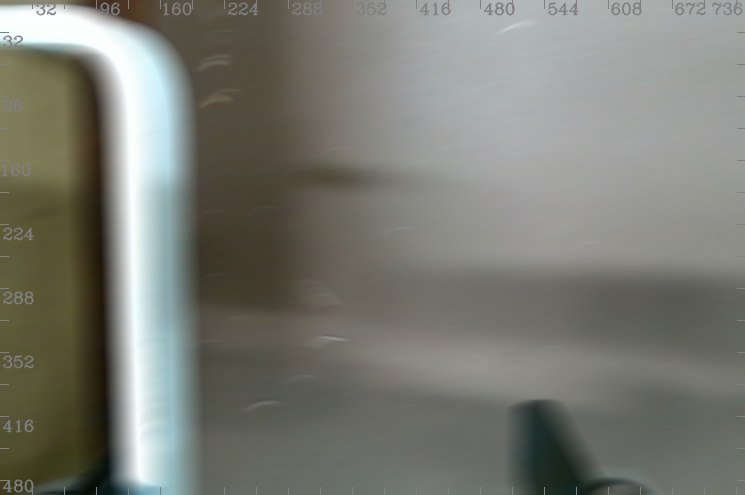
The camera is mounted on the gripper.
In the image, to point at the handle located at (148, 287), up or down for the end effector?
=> up
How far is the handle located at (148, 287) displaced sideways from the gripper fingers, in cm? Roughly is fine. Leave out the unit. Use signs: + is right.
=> -3
